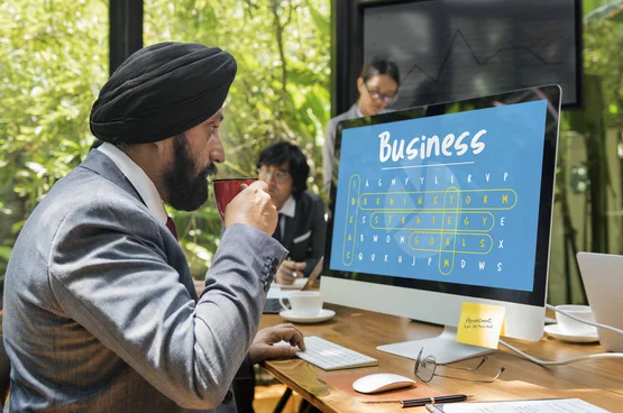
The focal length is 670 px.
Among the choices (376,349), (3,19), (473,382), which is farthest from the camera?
(3,19)

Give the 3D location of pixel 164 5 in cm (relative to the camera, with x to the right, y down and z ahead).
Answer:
(-78, -108, 359)

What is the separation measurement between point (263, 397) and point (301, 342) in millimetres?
2307

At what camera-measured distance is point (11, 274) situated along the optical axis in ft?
3.34

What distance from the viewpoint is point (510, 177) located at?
1267 mm

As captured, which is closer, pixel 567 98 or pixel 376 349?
pixel 376 349

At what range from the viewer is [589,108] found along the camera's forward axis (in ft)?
12.1

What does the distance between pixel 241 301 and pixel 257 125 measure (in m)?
2.97

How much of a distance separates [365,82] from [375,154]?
205cm

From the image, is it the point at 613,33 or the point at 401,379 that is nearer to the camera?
the point at 401,379

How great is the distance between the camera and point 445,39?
3.73m

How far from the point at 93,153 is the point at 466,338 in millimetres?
748

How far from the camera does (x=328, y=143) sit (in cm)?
355

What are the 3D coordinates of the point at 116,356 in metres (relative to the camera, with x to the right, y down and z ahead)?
(-0.28, 0.21, 0.96)

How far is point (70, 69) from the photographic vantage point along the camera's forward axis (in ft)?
11.1

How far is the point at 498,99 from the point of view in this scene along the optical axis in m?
1.33

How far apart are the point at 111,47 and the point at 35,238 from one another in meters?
2.73

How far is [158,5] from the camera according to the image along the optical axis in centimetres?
358

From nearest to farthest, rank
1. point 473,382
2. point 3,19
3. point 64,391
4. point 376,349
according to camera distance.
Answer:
point 64,391
point 473,382
point 376,349
point 3,19

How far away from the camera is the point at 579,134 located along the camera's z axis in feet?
12.2

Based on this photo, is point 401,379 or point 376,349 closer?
point 401,379

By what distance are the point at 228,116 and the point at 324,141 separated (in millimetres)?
574

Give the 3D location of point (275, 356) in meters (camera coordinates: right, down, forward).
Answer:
(-0.07, 0.31, 1.39)
